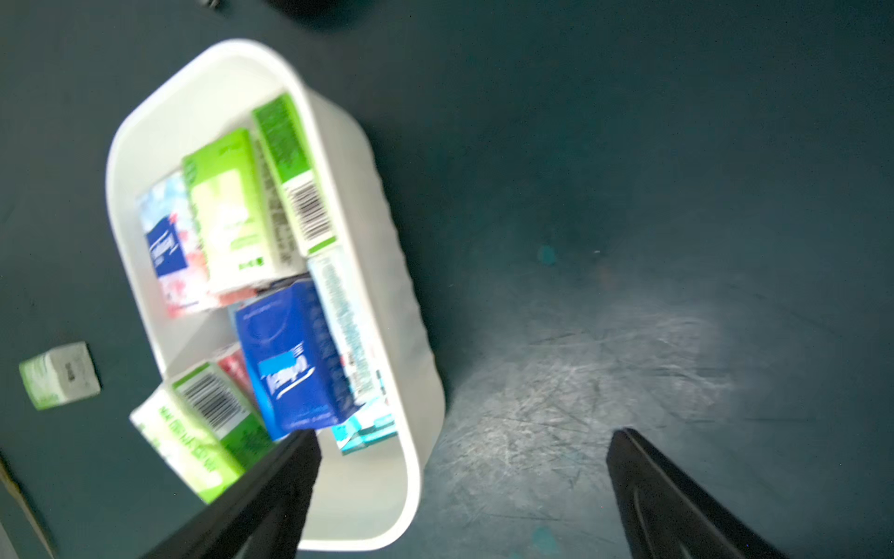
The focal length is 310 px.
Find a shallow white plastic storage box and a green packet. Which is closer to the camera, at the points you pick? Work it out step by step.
Shallow white plastic storage box: at (368, 487), depth: about 18.2 cm
Green packet: at (281, 131), depth: about 16.1 cm
Depths: 16.1 < 18.2
Closer: green packet
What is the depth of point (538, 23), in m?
0.17
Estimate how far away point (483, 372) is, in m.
0.20
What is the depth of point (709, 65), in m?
0.15
